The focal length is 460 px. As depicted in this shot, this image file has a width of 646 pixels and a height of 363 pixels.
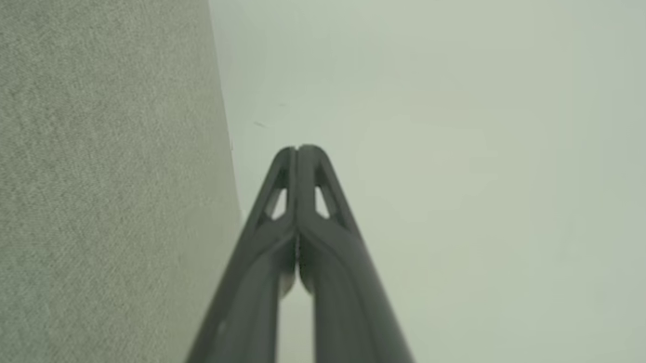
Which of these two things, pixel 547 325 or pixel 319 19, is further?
pixel 547 325

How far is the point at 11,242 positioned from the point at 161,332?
18.2 cm

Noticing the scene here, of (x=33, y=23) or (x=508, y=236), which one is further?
(x=508, y=236)

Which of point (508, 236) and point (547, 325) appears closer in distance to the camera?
point (508, 236)

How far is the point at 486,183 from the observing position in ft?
1.95

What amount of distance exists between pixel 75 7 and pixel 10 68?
6.3 cm

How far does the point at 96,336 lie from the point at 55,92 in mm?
136

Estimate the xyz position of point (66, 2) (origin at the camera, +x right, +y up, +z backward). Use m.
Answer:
(-0.127, 0.089, -0.208)

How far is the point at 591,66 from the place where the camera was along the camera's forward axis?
1.690 ft

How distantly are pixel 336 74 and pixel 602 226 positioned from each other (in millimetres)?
406

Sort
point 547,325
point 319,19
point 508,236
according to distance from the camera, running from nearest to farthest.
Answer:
point 319,19, point 508,236, point 547,325

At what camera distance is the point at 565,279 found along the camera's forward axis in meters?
0.66

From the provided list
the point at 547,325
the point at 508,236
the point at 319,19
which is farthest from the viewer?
the point at 547,325

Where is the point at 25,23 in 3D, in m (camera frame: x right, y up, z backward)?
(-0.127, 0.068, -0.179)

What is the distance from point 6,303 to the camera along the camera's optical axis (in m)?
0.18

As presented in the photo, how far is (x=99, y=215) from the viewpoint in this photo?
0.810 feet

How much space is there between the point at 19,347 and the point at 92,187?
0.282 ft

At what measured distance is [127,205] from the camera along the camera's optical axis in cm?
28.0

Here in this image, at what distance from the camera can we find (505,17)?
49.3 cm

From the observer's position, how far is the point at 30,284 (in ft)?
0.62

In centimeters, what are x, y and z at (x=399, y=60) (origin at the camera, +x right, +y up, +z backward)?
(8.8, 14.0, -52.0)

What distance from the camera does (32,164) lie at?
0.615 ft

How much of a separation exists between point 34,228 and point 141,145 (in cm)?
11.4
